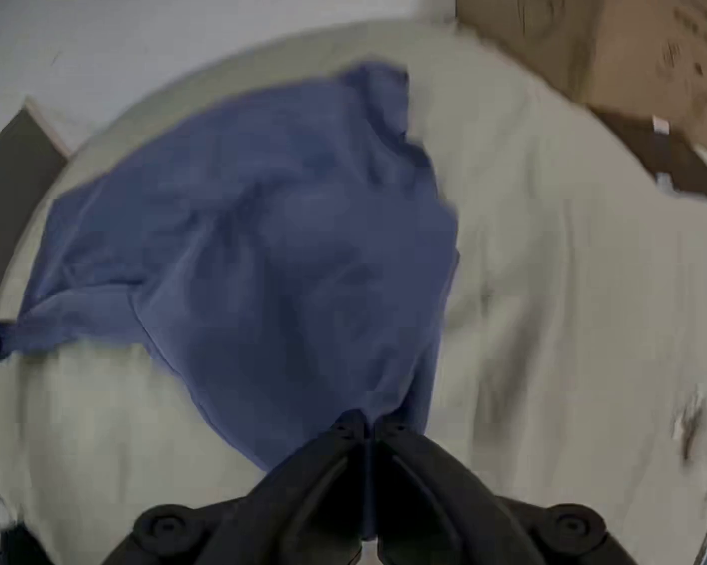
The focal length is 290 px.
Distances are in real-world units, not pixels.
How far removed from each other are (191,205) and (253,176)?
0.060 meters

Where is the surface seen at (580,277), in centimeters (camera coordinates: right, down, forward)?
(13.3, -0.5, 13.3)

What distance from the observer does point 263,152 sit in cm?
22.4

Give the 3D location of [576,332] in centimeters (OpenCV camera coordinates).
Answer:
(11.9, 2.5, 12.0)

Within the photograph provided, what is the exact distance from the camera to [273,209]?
0.191 metres

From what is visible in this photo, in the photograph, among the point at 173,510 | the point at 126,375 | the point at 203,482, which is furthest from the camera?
the point at 126,375

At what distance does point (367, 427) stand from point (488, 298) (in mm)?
91

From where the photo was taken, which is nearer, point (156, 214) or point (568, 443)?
point (568, 443)

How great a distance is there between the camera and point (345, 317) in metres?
0.147

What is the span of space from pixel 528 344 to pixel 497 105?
0.781 ft

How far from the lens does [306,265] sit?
165mm

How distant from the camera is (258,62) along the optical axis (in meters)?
0.411

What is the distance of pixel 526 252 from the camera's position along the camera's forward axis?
14.7 cm

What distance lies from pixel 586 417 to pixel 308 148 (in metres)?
0.260

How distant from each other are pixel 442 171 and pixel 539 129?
12.3 cm

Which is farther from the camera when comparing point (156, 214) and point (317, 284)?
point (156, 214)

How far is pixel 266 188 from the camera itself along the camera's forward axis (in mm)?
203

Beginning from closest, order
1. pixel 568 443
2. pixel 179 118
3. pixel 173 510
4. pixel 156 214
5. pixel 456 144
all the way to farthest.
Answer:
1. pixel 173 510
2. pixel 568 443
3. pixel 456 144
4. pixel 156 214
5. pixel 179 118

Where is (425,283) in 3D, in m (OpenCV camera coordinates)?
(0.038, 0.000, 0.148)

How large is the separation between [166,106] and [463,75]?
0.530 m

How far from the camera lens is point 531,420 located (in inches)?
4.17

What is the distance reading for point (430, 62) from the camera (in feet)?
0.964

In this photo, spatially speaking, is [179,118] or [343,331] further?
[179,118]
